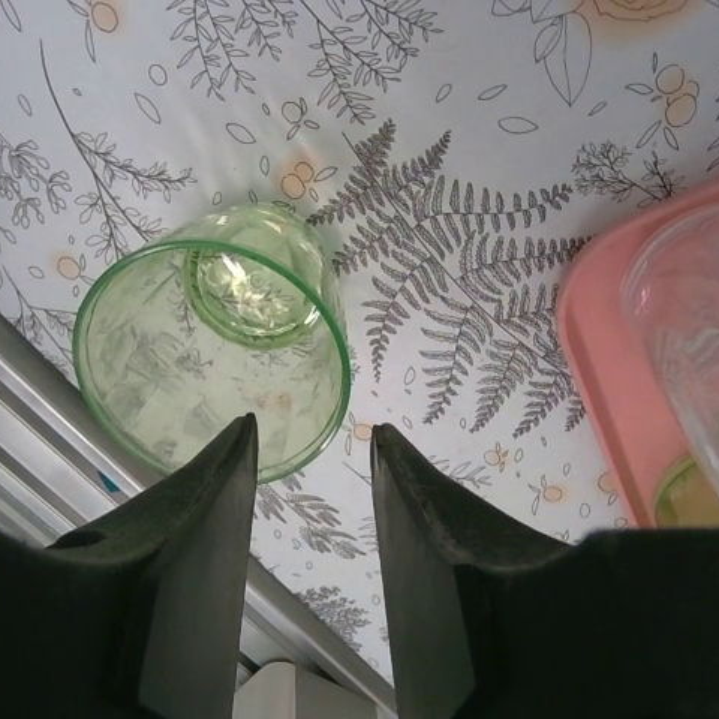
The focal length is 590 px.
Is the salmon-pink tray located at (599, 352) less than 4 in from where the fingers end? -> no
